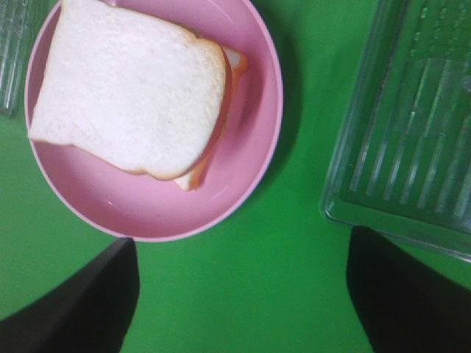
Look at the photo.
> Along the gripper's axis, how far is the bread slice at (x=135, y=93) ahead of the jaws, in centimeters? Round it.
14cm.
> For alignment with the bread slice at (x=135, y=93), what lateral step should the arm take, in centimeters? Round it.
6cm to the left.
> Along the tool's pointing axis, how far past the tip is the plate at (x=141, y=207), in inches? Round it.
7in.
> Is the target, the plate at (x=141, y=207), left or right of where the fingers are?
Left.
